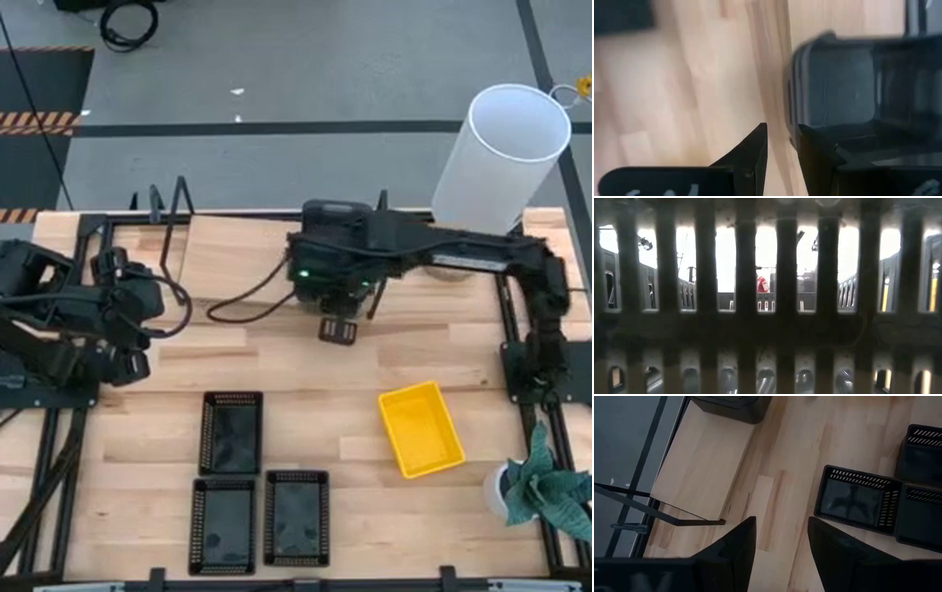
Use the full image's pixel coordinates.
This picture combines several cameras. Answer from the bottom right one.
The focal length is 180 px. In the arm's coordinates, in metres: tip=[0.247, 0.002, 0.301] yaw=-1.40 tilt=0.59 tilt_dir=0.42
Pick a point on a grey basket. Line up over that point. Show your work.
Grey basket: pixel (730, 404)
Where the gripper would land: (796, 533)
Error right in the image ≈ -0.121 m
Error up in the image ≈ 0.256 m
Image right, in the arm's axes = (cos(yaw), sin(yaw)) = (cos(-1.40), sin(-1.40)) = (0.170, -0.985)
Image up, in the arm's axes = (-sin(yaw), cos(yaw)) = (0.985, 0.170)
Move = error right · image right + error up · image up = -0.121 · (0.170, -0.985) + 0.256 · (0.985, 0.170) = (0.232, 0.163) m
New position = tip + move = (0.247, 0.002) + (0.232, 0.163) = (0.479, 0.165) m
Length of the move = √(0.232² + 0.163²) = 0.284 m
Already lined up (within 0.02 m)? 0.284 ≥ 0.02, so no
